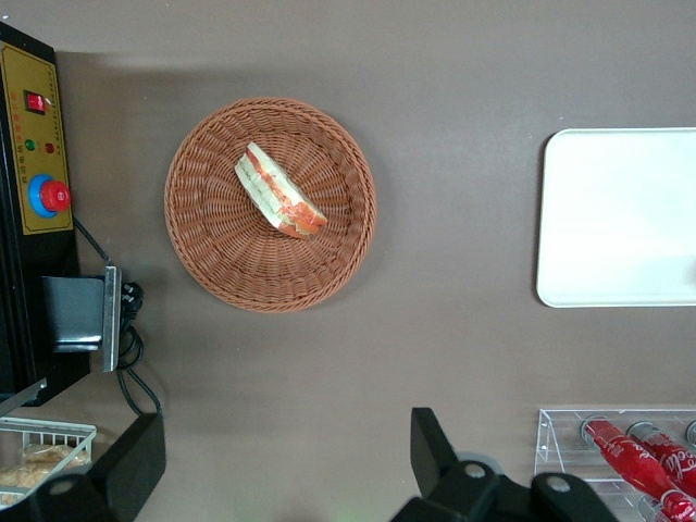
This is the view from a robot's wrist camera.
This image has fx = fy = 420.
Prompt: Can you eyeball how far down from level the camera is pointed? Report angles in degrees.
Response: 81°.

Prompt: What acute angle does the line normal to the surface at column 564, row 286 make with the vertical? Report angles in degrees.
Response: 0°.

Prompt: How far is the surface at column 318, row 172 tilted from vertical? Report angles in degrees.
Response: 88°.

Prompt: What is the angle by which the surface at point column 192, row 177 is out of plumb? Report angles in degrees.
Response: 38°.

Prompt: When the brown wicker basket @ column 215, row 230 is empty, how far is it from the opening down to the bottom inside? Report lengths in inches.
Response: 1.7 inches.

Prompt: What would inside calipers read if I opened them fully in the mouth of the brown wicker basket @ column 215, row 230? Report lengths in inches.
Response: 10.8 inches.

